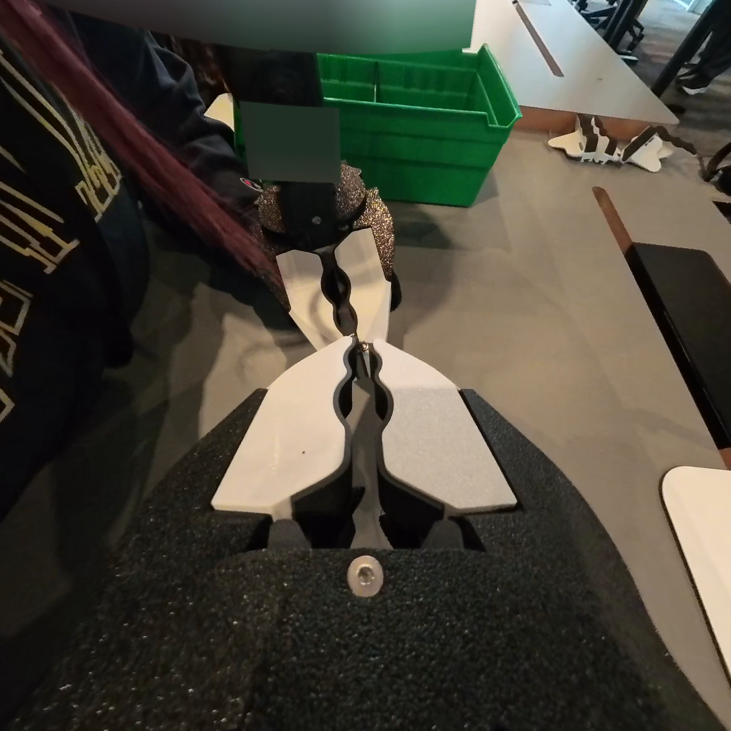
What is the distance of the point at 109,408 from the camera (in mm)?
234

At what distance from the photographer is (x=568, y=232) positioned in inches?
15.14

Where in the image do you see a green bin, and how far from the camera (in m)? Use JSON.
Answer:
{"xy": [415, 130], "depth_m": 0.313}

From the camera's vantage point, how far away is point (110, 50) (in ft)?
0.77

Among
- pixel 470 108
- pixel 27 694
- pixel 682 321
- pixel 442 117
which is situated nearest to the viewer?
pixel 27 694

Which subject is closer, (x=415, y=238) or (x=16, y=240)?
(x=16, y=240)

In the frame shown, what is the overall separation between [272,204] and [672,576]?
1.192ft

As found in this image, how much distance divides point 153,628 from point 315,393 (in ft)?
0.20

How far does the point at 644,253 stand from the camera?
0.37m

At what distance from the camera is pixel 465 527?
0.198ft

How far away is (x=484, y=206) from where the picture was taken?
40.0 cm

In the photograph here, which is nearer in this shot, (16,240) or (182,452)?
(16,240)

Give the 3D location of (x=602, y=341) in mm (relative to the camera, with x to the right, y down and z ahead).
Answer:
(233, -23, 301)

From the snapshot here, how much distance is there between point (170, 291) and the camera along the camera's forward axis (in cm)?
29.5

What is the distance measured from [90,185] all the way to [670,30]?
613.9 centimetres

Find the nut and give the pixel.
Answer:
(362, 345)

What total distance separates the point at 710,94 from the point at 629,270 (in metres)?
4.07

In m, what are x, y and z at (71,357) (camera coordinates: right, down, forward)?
(-0.186, -0.005, 0.194)

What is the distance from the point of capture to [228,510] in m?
0.06
